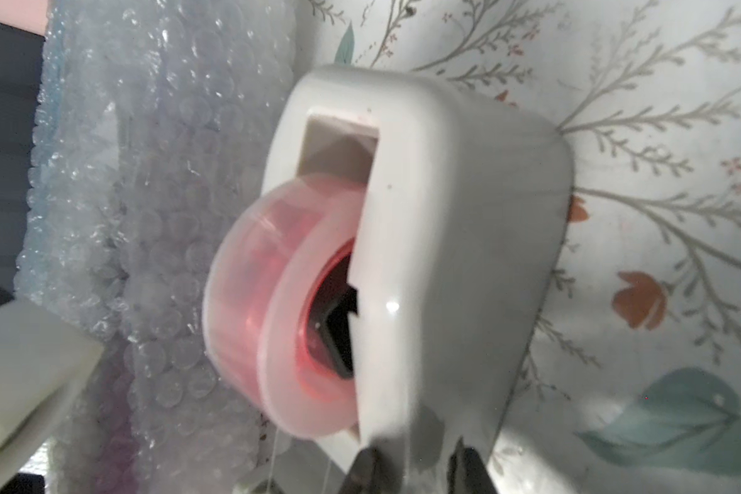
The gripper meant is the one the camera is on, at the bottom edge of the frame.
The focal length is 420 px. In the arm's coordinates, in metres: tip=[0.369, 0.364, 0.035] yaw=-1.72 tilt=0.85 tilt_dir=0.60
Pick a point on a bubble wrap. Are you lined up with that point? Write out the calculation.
Bubble wrap: pixel (172, 21)
Spot straight below the gripper: (427, 473)
Gap right in the image ≈ -0.081 m
Gap up in the image ≈ 0.117 m
Image right, in the arm's axes = (cos(yaw), sin(yaw)) = (cos(-1.72), sin(-1.72)) = (-0.149, -0.989)
Image up, in the arm's axes = (-sin(yaw), cos(yaw)) = (0.989, -0.149)
Move = gap right × image right + gap up × image up = -0.081 × (-0.149, -0.989) + 0.117 × (0.989, -0.149) = (0.128, 0.063) m
New position = tip + move = (0.369, 0.364) + (0.128, 0.063) = (0.497, 0.427) m
Length of the move = √(0.128² + 0.063²) = 0.143 m
Lined up (within 0.02 m)? 0.143 ≥ 0.02, so no
